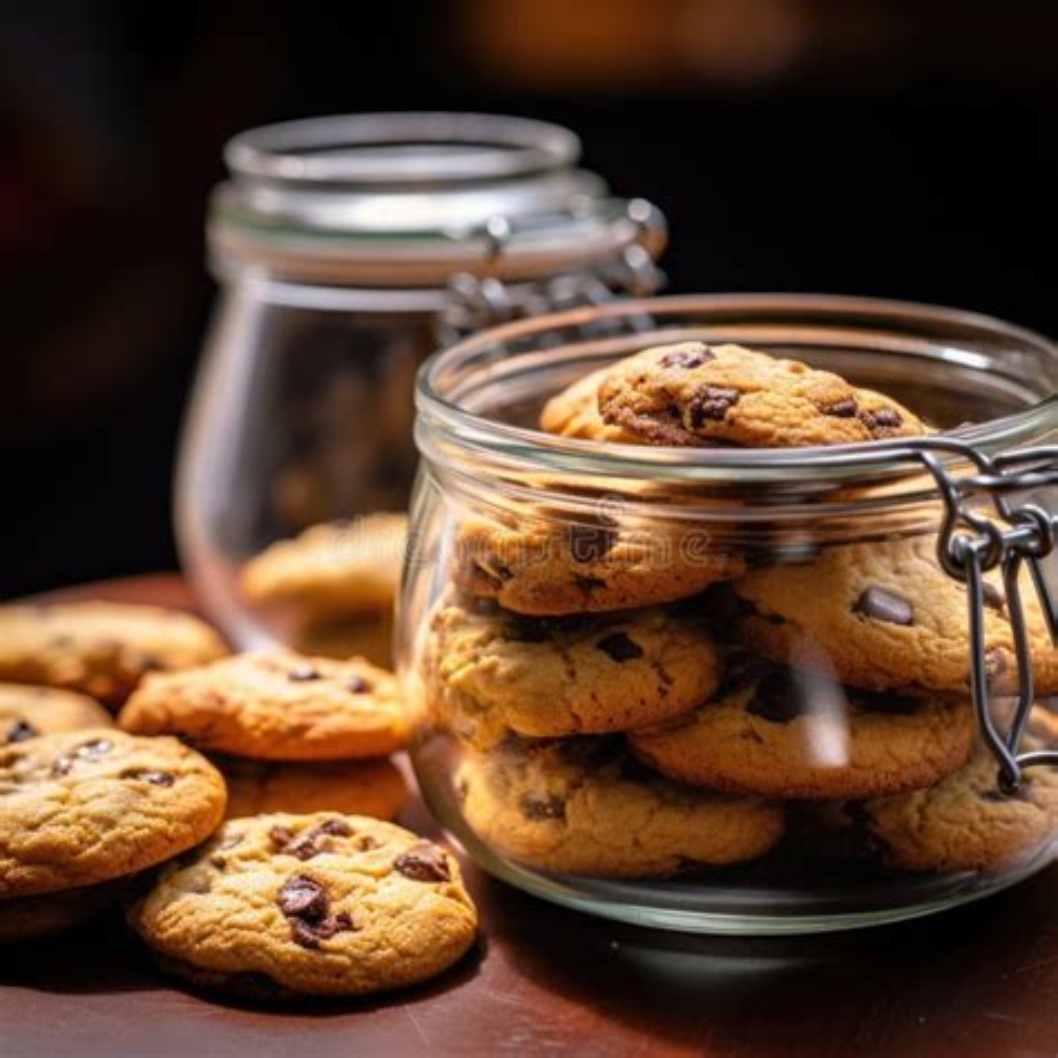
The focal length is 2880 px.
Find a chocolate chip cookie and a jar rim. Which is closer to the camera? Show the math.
Chocolate chip cookie: pixel (309, 907), depth ≈ 50.7 cm
Jar rim: pixel (402, 139), depth ≈ 74.1 cm
Comparison: 50.7 < 74.1
Answer: chocolate chip cookie
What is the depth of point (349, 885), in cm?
51.4
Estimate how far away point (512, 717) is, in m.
0.51
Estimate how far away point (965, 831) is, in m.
0.52
